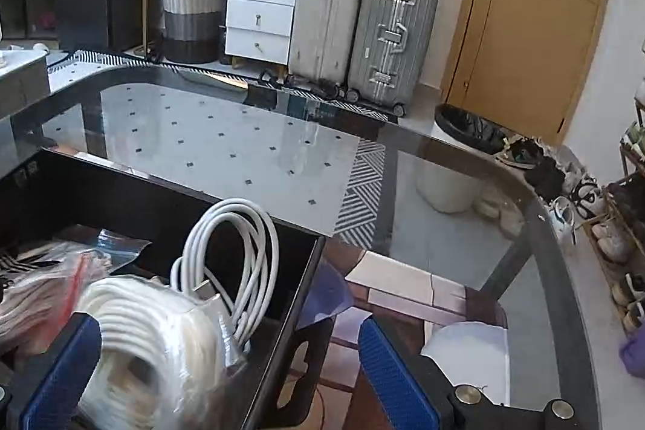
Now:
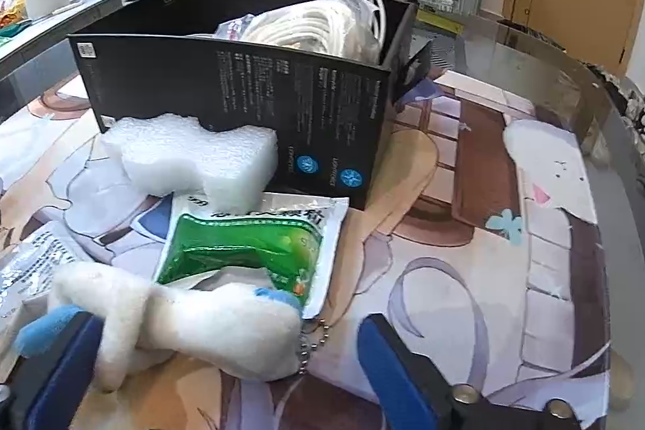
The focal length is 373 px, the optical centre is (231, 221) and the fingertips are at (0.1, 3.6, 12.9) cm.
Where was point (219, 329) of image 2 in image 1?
out of view
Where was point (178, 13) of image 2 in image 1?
[36, 190]
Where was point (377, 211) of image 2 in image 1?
out of view
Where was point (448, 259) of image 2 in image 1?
out of view
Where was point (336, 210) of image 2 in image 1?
out of view
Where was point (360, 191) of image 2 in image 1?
out of view
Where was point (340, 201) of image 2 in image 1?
out of view
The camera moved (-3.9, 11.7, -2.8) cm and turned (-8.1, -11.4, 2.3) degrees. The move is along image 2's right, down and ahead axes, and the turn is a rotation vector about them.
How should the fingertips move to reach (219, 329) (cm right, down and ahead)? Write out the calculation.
In image 1: out of view, so can't triangulate
Depth by eye: about 10.7 cm
Right of the camera = (x - centre x) * depth / focal length = (219 - 231) * 10.7 / 373 = -0.3 cm
Down from the camera = (y - centre y) * depth / focal length = (329 - 221) * 10.7 / 373 = 3.1 cm
From the fingertips = (right, down, depth) - fingertips = (-0.3, 3.1, 10.7) - (0.1, 3.6, 12.9) = (-0.4, -0.5, -2.2) cm
Between the fingers? maybe
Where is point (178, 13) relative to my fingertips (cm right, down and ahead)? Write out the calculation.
In image 1: (36, 190)
Lens distortion: too large to triangulate
Depth by eye: about 25.2 cm
Right of the camera: about -4.1 cm
Down from the camera: about -16.0 cm
From the fingertips = (right, down, depth) - fingertips = (-4.1, -16.0, 25.2) - (0.1, 3.6, 12.9) = (-4.2, -19.6, 12.3) cm
Between the fingers? no
